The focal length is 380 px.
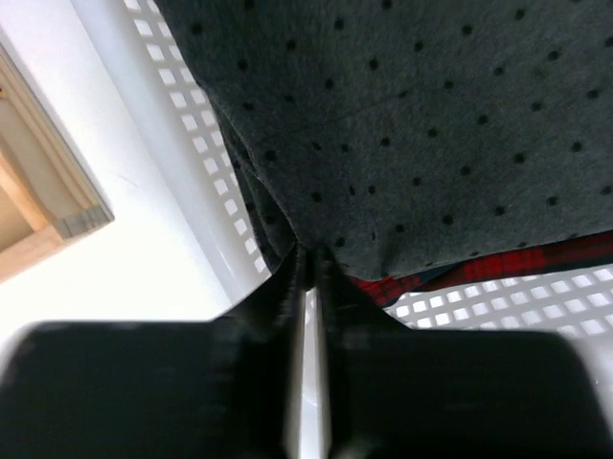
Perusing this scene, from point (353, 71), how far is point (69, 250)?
27.8 cm

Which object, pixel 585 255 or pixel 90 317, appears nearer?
pixel 585 255

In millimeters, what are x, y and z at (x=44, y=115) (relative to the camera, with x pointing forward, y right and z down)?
(287, -200, -90)

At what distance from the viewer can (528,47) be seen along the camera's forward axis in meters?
0.15

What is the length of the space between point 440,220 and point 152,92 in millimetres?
144

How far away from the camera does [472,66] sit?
156mm

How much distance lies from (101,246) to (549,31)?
32.2 centimetres

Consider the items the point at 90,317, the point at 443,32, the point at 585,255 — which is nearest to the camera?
the point at 443,32

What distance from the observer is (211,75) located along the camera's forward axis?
0.496ft

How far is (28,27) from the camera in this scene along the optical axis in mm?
275

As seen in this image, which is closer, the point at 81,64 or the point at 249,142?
the point at 249,142

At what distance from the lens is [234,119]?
155 millimetres

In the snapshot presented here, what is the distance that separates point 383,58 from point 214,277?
209 mm

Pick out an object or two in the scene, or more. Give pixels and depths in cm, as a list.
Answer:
- skirt (431,124): 16.5 cm
- red-and-black plaid cloth (498,263): 19.7 cm

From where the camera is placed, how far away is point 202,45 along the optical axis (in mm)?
148

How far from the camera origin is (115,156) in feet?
0.95

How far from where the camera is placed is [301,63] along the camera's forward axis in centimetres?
15.6

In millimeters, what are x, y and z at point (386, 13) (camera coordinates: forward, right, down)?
(148, 31, -87)
